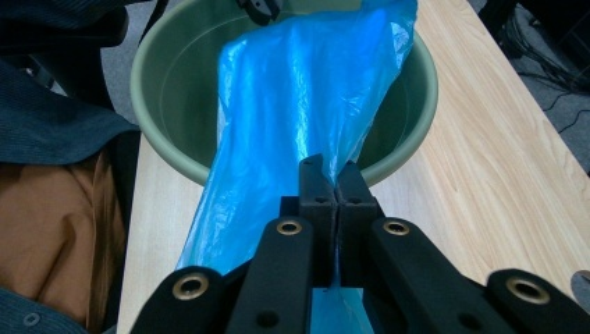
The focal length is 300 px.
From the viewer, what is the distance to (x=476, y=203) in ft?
1.259

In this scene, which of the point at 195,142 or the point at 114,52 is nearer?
the point at 195,142

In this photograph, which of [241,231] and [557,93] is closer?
[241,231]

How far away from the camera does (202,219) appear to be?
5.66 inches

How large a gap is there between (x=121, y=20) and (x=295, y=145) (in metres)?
0.439

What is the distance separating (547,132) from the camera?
1.456ft

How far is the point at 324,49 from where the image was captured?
0.162m

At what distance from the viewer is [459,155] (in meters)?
0.419

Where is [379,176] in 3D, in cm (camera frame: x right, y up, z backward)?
(4.9, -0.6, -17.6)

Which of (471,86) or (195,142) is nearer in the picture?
(195,142)

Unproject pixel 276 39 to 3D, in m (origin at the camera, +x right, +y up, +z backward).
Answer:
(-0.011, 0.075, -0.178)

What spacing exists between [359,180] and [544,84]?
1.693 meters

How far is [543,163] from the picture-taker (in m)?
0.417

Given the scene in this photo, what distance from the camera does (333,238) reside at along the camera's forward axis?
0.082 meters

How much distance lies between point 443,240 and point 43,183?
1.588 feet

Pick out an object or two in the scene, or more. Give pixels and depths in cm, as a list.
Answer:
- bag (291, 118): 15.6 cm

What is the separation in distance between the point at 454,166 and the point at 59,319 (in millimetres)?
498

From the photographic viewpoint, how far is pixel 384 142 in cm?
25.1
